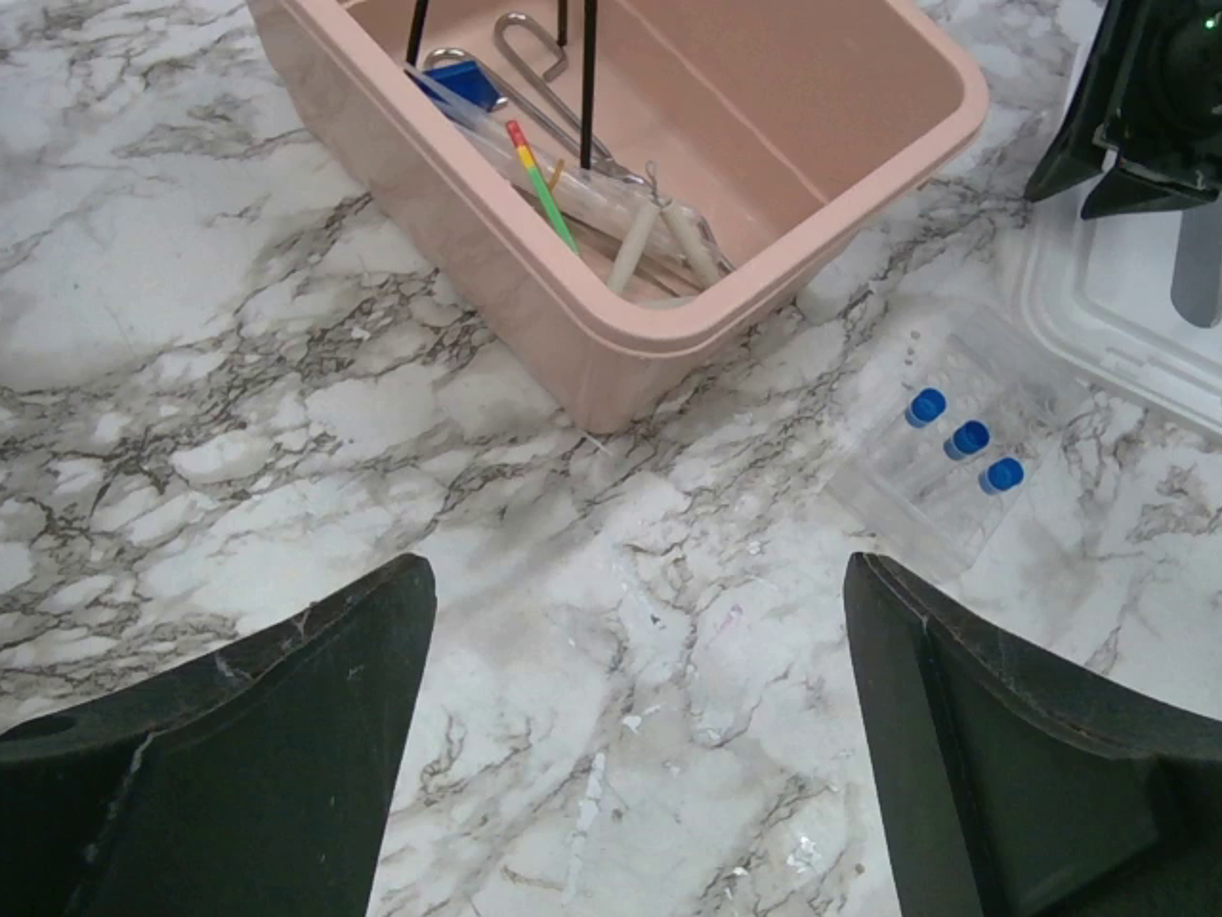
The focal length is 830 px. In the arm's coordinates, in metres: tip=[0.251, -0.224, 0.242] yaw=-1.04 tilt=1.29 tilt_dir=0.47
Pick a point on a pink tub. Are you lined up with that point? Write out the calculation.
Pink tub: pixel (797, 104)
Going straight down, the gripper lands at: (550, 723)
Error right in the image ≈ 0.099 m
Error up in the image ≈ 0.290 m
Image right, in the arm's axes = (cos(yaw), sin(yaw)) = (cos(-1.04), sin(-1.04)) = (0.506, -0.862)
Image up, in the arm's axes = (-sin(yaw), cos(yaw)) = (0.862, 0.506)
Move = error right * image right + error up * image up = 0.099 * (0.506, -0.862) + 0.290 * (0.862, 0.506) = (0.300, 0.061) m
Target = tip + move = (0.251, -0.224) + (0.300, 0.061) = (0.551, -0.163) m
Distance to move = sqrt(0.300^2 + 0.061^2) = 0.306 m
Lined up (within 0.02 m)? 0.306 >= 0.02, so no
